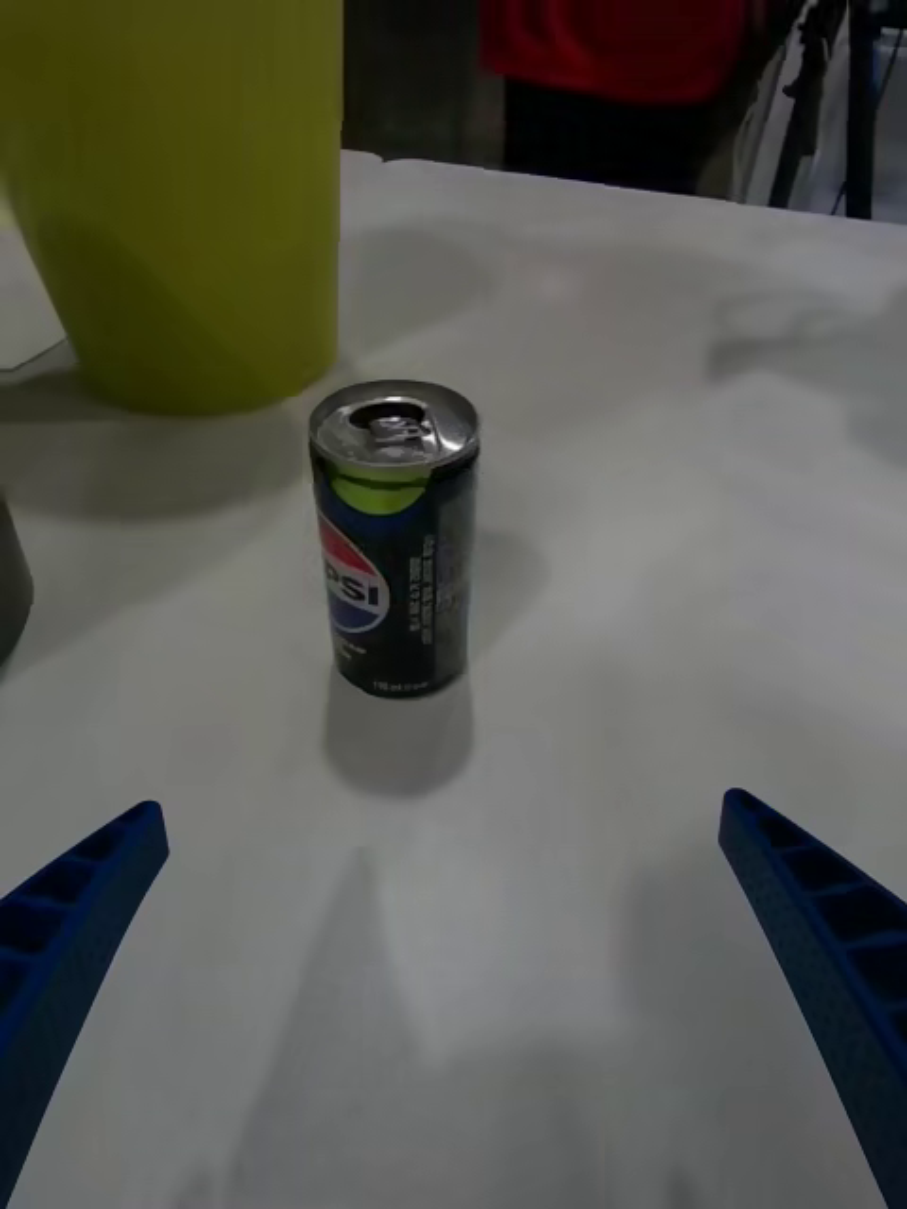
Is the can at column 395, row 488 skinnier than 0.027 meters? Answer yes or no. Answer: no
To move the can at column 395, row 488 onto the spot where the round red-white-blue logo at column 358, row 594 is, which way and how far in camera left/right, up/down and forward/back? Answer in m. Answer: 0.01 meters left / 0.03 meters down / 0.03 meters forward
